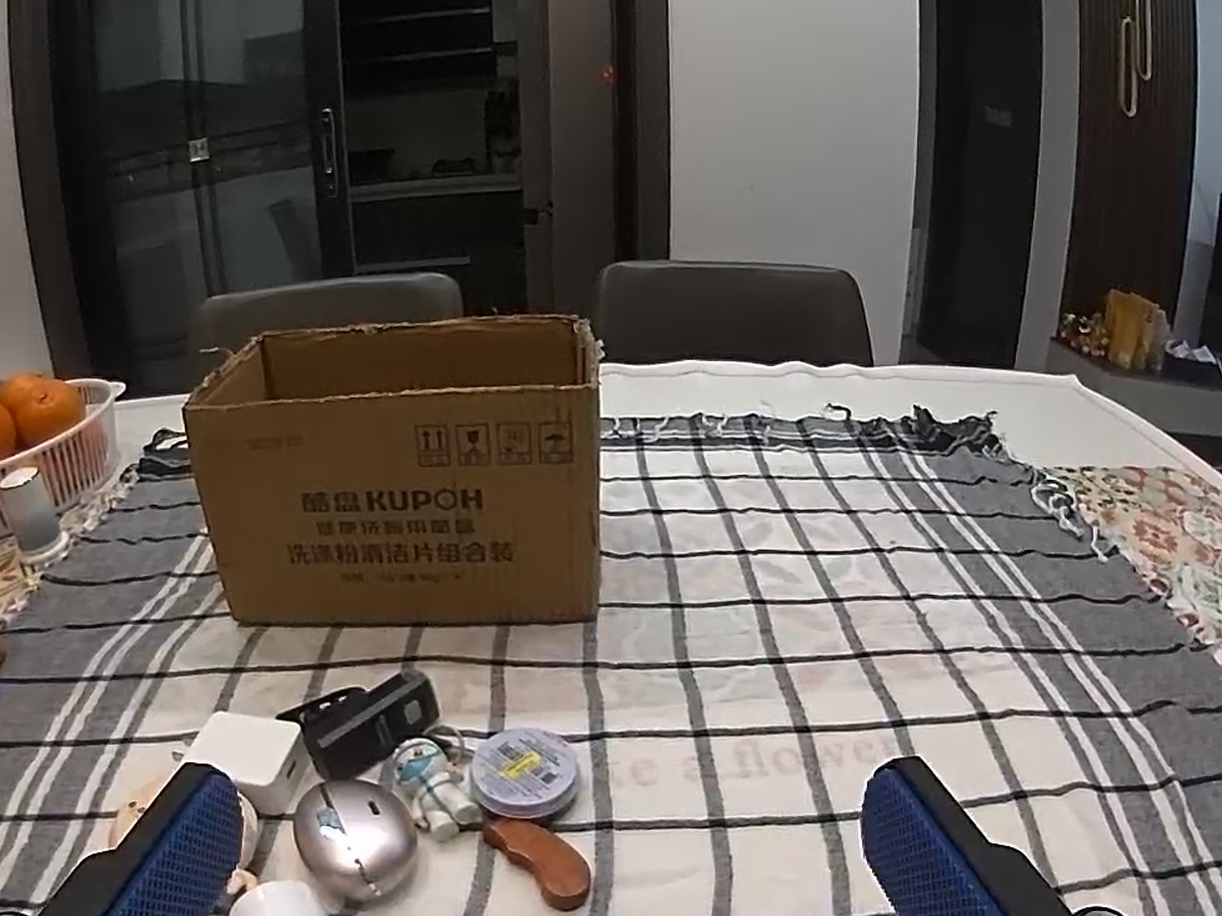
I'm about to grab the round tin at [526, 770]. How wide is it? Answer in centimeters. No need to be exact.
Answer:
Best guess: 5cm.
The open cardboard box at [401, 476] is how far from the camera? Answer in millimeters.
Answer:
It's 403mm away.
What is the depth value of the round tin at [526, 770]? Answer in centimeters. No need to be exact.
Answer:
About 34cm.
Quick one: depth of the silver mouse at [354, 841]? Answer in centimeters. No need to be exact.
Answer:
Maybe 29cm.
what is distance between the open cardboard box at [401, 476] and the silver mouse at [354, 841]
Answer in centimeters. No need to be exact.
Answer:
approx 19cm
